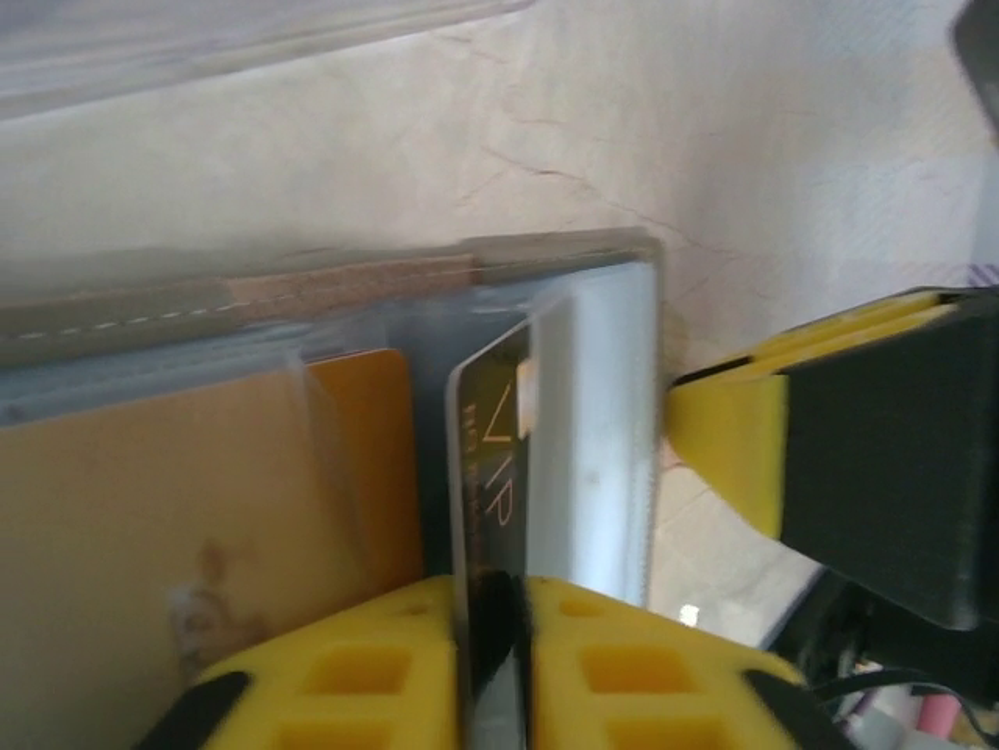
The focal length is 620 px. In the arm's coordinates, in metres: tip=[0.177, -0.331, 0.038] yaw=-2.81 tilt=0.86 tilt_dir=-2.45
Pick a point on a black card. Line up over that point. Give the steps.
Black card: pixel (497, 453)
Spot straight below the gripper: (495, 609)
Gap right in the picture ≈ -0.003 m
Gap up in the picture ≈ 0.025 m
Picture right, in the arm's axes = (cos(yaw), sin(yaw)) = (cos(-2.81), sin(-2.81)) = (-0.946, -0.326)
Picture up, in the arm's axes = (-sin(yaw), cos(yaw)) = (0.326, -0.946)
Move = gap right × picture right + gap up × picture up = -0.003 × (-0.946, -0.326) + 0.025 × (0.326, -0.946) = (0.011, -0.023) m
New position = tip + move = (0.177, -0.331) + (0.011, -0.023) = (0.188, -0.354) m
Distance to move = √(0.011² + (-0.023)²) = 0.025 m
Lined up to begin with (within 0.02 m)? 0.025 ≥ 0.02, so no
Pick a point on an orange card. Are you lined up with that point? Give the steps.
Orange card: pixel (362, 453)
Spot straight below the gripper: (495, 609)
Gap right in the picture ≈ -0.017 m
Gap up in the picture ≈ 0.027 m
Picture right, in the arm's axes = (cos(yaw), sin(yaw)) = (cos(-2.81), sin(-2.81)) = (-0.946, -0.326)
Picture up, in the arm's axes = (-sin(yaw), cos(yaw)) = (0.326, -0.946)
Move = gap right × picture right + gap up × picture up = -0.017 × (-0.946, -0.326) + 0.027 × (0.326, -0.946) = (0.025, -0.020) m
New position = tip + move = (0.177, -0.331) + (0.025, -0.020) = (0.202, -0.351) m
Distance to move = √(0.025² + (-0.020)²) = 0.032 m
Lined up (within 0.02 m)? 0.032 ≥ 0.02, so no
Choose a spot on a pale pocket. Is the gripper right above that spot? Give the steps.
Pale pocket: pixel (609, 391)
Spot straight below the gripper: (495, 609)
Gap right in the picture ≈ 0.047 m
Gap up in the picture ≈ 0.025 m
Picture right, in the arm's axes = (cos(yaw), sin(yaw)) = (cos(-2.81), sin(-2.81)) = (-0.946, -0.326)
Picture up, in the arm's axes = (-sin(yaw), cos(yaw)) = (0.326, -0.946)
Move = gap right × picture right + gap up × picture up = 0.047 × (-0.946, -0.326) + 0.025 × (0.326, -0.946) = (-0.036, -0.039) m
New position = tip + move = (0.177, -0.331) + (-0.036, -0.039) = (0.141, -0.370) m
Distance to move = √((-0.036)² + (-0.039)²) = 0.053 m
Lined up (within 0.02 m)? 0.053 ≥ 0.02, so no
